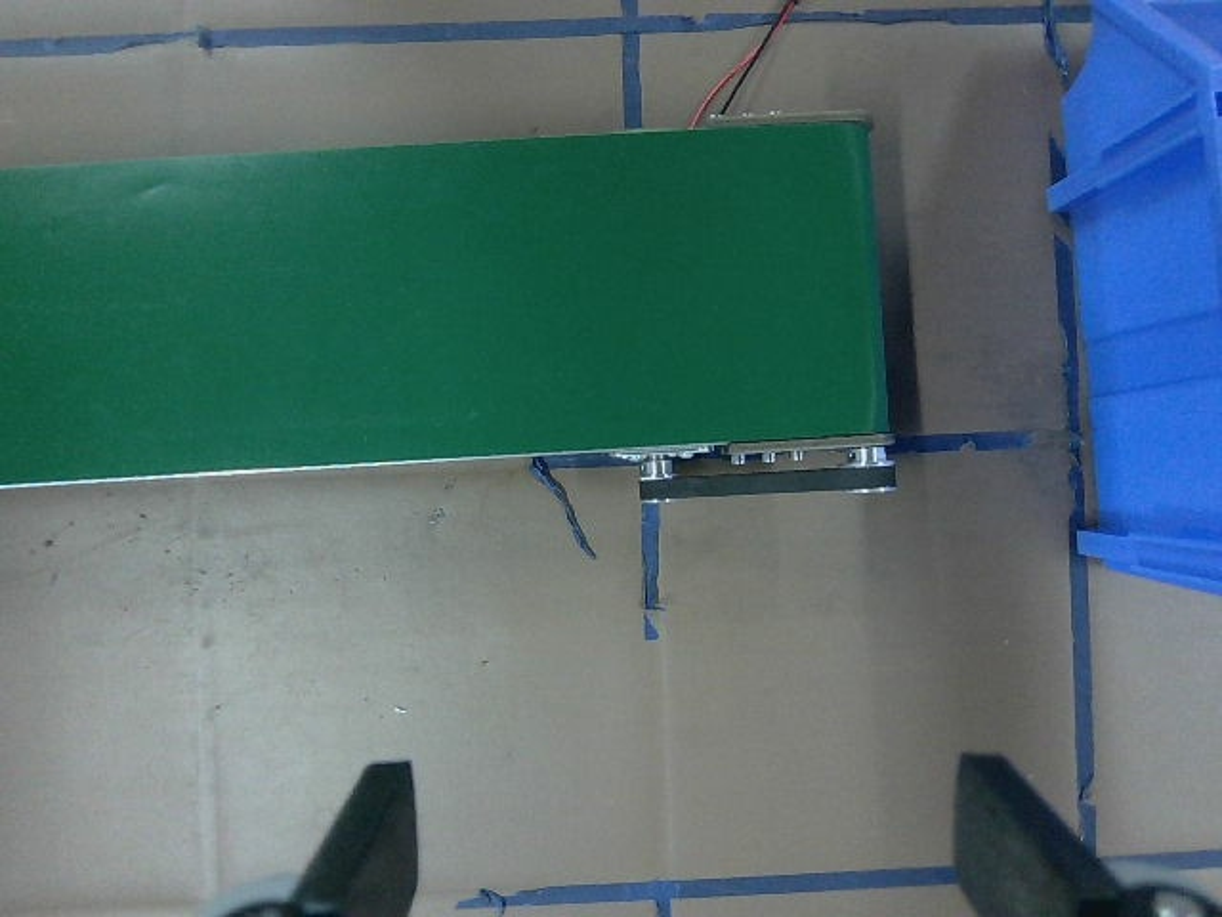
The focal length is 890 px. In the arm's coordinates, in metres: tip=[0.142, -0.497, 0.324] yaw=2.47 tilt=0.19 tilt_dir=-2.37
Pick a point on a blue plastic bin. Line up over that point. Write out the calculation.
Blue plastic bin: pixel (1138, 195)
Going straight down, the gripper lands at: (626, 607)
Error right in the image ≈ 0.249 m
Error up in the image ≈ 0.196 m
Image right, in the arm's axes = (cos(yaw), sin(yaw)) = (cos(2.47), sin(2.47)) = (-0.783, 0.622)
Image up, in the arm's axes = (-sin(yaw), cos(yaw)) = (-0.622, -0.783)
Move = error right * image right + error up * image up = 0.249 * (-0.783, 0.622) + 0.196 * (-0.622, -0.783) = (-0.317, 0.001) m
Target = tip + move = (0.142, -0.497) + (-0.317, 0.001) = (-0.175, -0.496) m
Distance to move = sqrt((-0.317)^2 + 0.001^2) = 0.317 m
Lined up to begin with (within 0.02 m)? 0.317 >= 0.02, so no
